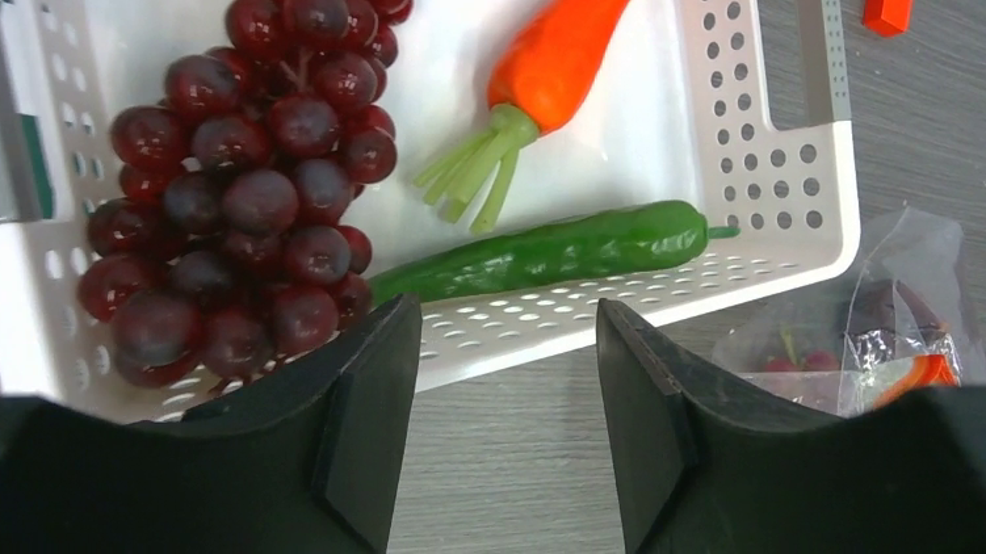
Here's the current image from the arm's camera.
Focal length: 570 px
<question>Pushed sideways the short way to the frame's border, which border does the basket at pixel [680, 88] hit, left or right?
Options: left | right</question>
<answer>right</answer>
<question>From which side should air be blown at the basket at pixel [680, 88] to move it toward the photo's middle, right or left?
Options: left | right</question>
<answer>right</answer>
